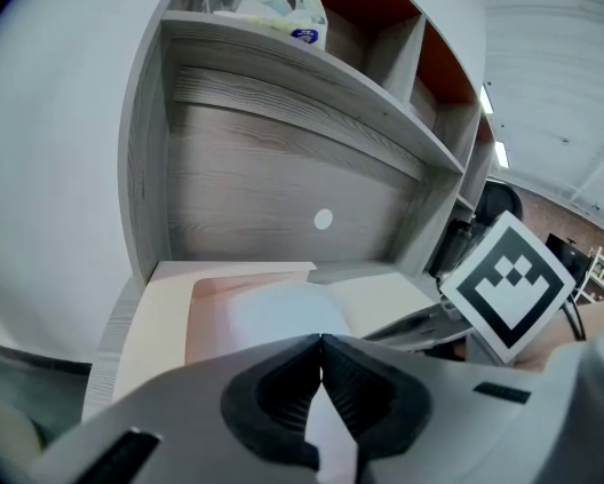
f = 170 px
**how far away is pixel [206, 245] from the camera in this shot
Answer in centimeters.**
30.1

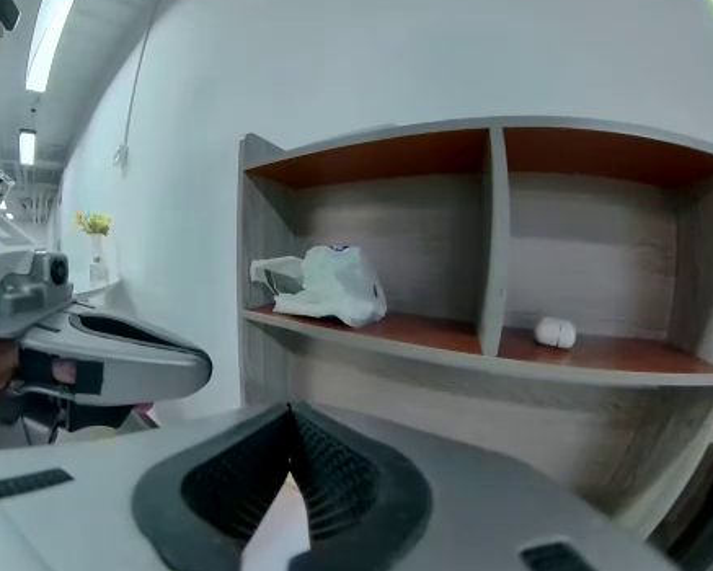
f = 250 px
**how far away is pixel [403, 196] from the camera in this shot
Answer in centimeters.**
35.0

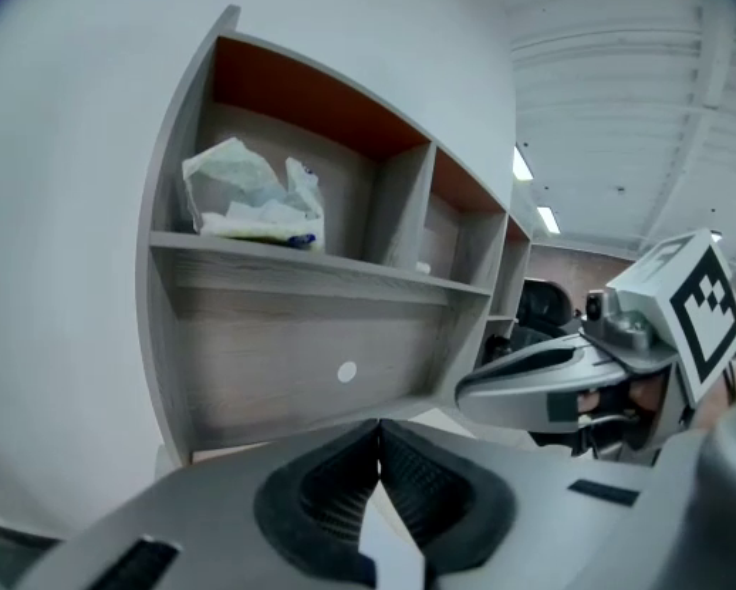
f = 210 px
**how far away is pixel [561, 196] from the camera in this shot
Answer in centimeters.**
238.0

